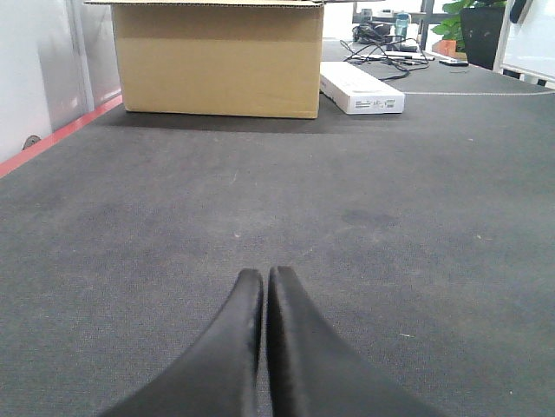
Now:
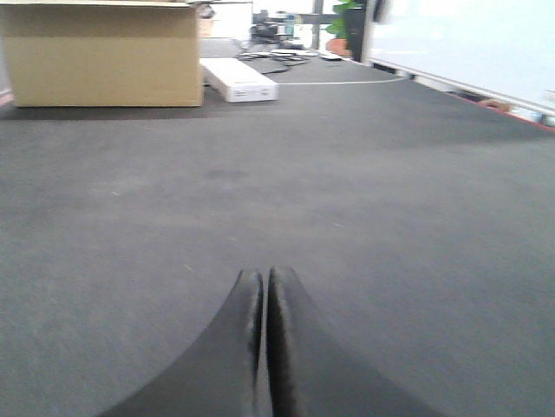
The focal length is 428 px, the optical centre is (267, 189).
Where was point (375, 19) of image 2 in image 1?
[515, 19]
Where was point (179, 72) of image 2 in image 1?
[298, 80]
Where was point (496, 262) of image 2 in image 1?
out of view
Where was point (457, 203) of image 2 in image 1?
out of view
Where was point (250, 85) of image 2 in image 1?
[372, 95]
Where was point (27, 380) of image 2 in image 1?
out of view
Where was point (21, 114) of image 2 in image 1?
[130, 119]
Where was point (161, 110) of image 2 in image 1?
[274, 122]
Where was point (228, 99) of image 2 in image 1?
[347, 111]
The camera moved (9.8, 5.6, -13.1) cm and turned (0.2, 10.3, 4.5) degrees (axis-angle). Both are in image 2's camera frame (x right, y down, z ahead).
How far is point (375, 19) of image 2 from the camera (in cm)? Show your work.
In image 1: (515, 19)
Lens distortion: small
Corrected for the turn = (515, 19) rotated by (-0.2, -10.3, -4.5) degrees = (408, 19)
Shift in x = 408 - 375 = 33 px
Pixels from centre = 408 - 267 = 141 px
Depth = (focal length * move right - pixels from centre * move ahead) / shift = (428 * 9.8 - 141 * (-13.1)) / 33 = (4194.4 - (-1847.1)) / 33 = 6041.5 / 33 = 183.1 cm
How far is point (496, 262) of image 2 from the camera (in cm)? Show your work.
In image 1: out of view, so can't triangulate
Estimated depth ≈ 46.3 cm
